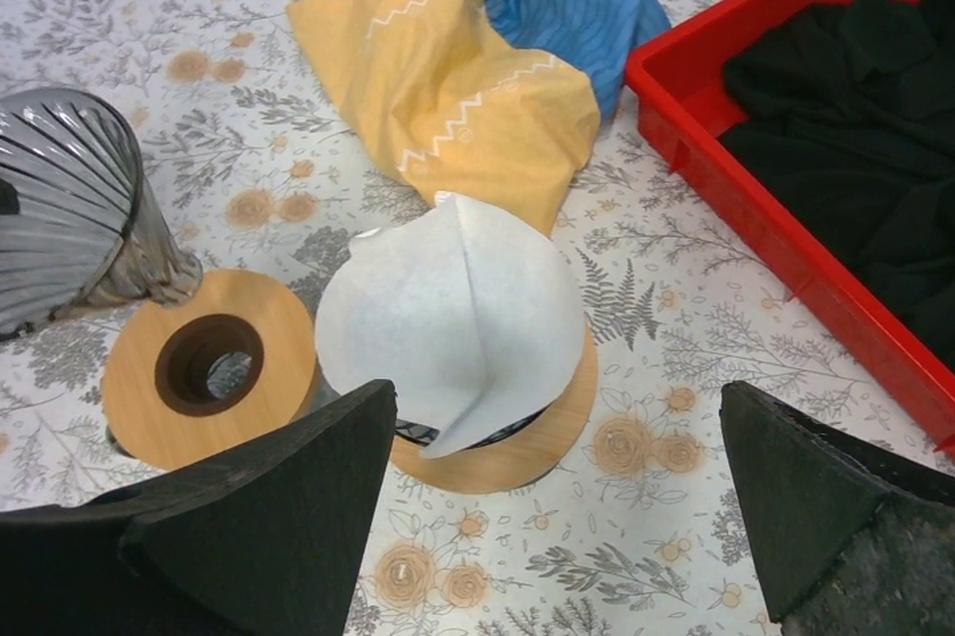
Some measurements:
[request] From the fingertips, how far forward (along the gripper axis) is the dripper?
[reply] 129 mm
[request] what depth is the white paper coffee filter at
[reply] 217 mm
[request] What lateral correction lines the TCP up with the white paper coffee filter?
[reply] 41 mm to the left
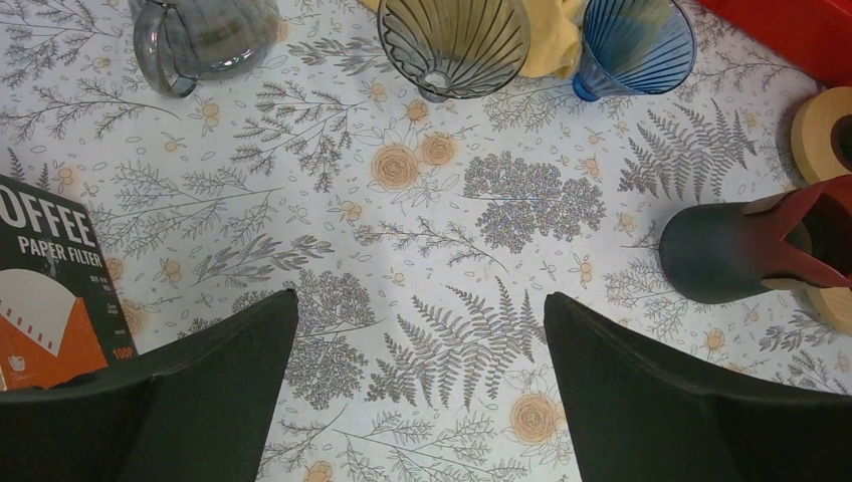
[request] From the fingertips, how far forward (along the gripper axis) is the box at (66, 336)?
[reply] 37 mm
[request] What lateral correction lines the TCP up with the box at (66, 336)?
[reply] 209 mm to the left
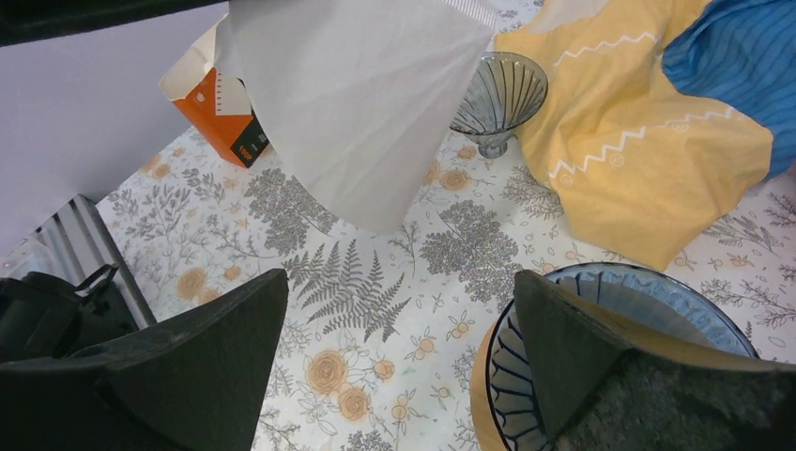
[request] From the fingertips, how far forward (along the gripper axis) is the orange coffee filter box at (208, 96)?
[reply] 333 mm
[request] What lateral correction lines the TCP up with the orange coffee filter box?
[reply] 222 mm to the left
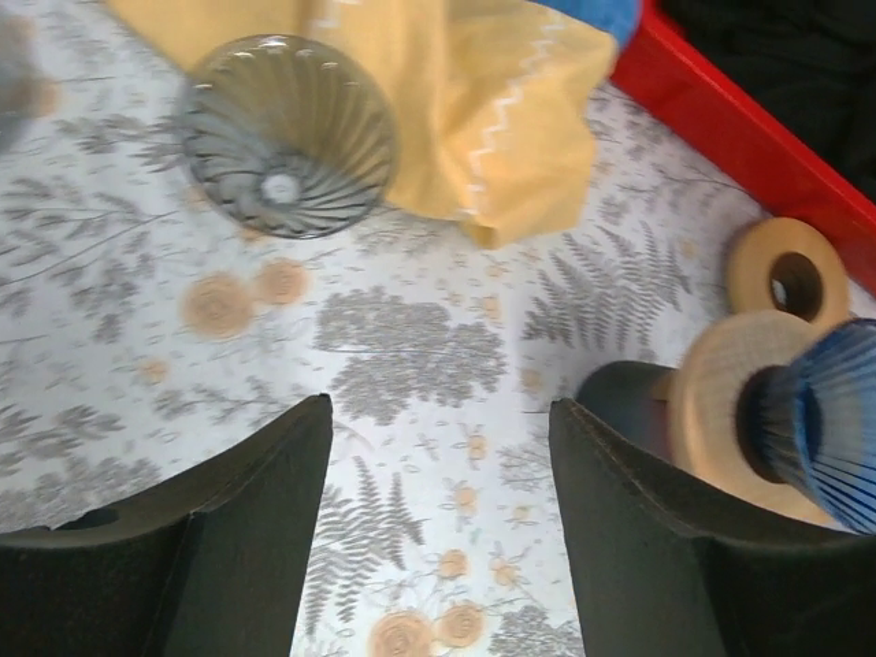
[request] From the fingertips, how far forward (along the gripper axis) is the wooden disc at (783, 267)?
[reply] 276 mm
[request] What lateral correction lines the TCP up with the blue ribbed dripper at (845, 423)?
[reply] 206 mm to the right
